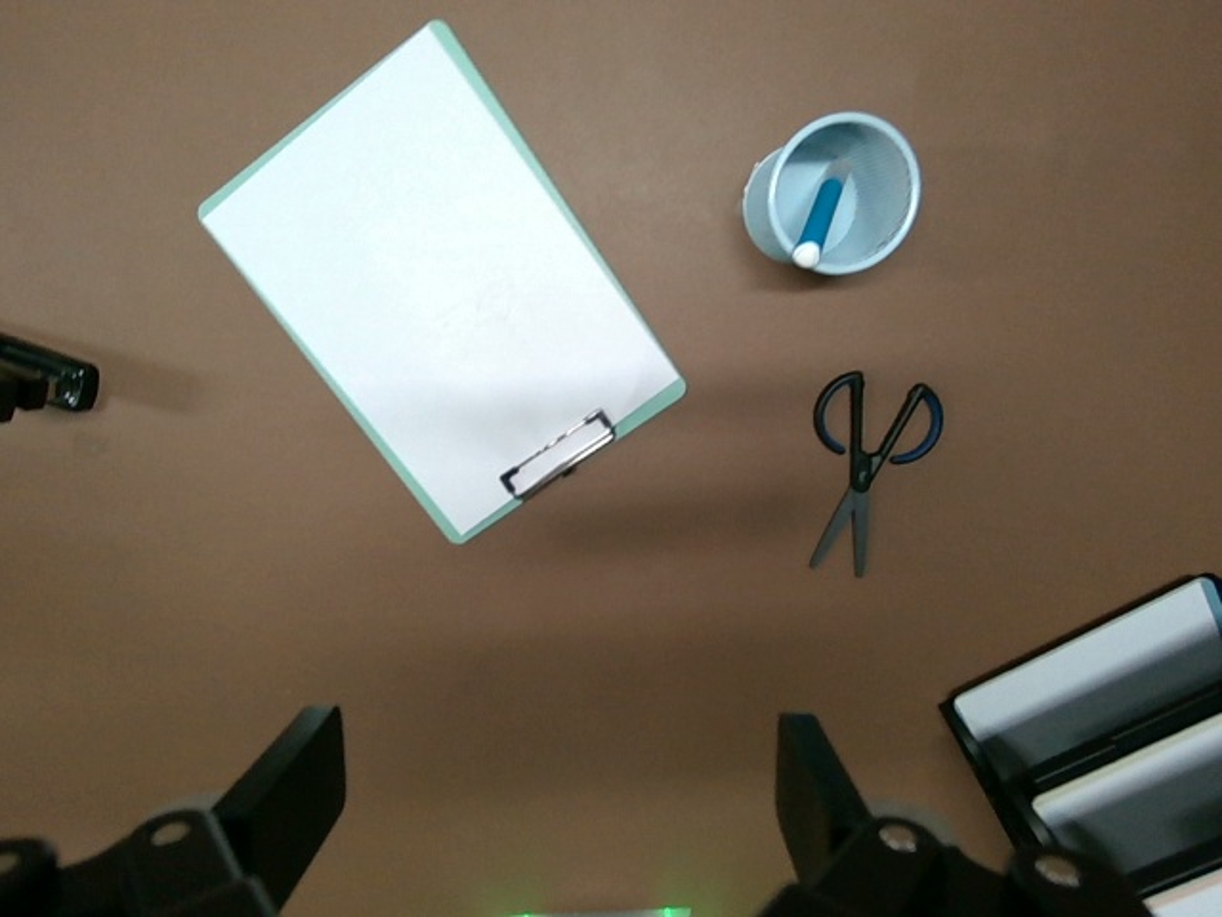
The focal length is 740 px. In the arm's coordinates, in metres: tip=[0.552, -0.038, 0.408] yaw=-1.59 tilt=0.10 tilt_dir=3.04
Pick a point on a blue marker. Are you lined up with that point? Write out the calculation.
Blue marker: pixel (821, 213)
Spot straight below the gripper: (599, 425)
Error right in the image ≈ 0.142 m
Error up in the image ≈ 0.144 m
Image right, in the arm's axes = (cos(yaw), sin(yaw)) = (cos(-1.59), sin(-1.59)) = (-0.019, -1.000)
Image up, in the arm's axes = (-sin(yaw), cos(yaw)) = (1.000, -0.019)
Move = error right * image right + error up * image up = 0.142 * (-0.019, -1.000) + 0.144 * (1.000, -0.019) = (0.141, -0.145) m
New position = tip + move = (0.552, -0.038) + (0.141, -0.145) = (0.693, -0.183) m
Distance to move = sqrt(0.141^2 + (-0.145)^2) = 0.202 m
Lined up (within 0.02 m)? 0.202 >= 0.02, so no
